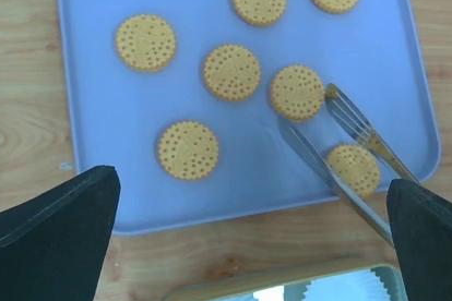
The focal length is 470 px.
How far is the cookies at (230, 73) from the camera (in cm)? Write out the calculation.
Physical size: about 4.8 cm
Opposite edges: (202, 73), (260, 73)
Size in pixels = 260 - 202 = 58 px
Distance from the camera = focal length * physical size / size in pixels = 470 * 4.8 / 58 = 38.9 cm
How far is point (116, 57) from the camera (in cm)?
38.0
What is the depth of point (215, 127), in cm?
38.7
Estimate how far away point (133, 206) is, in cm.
36.3
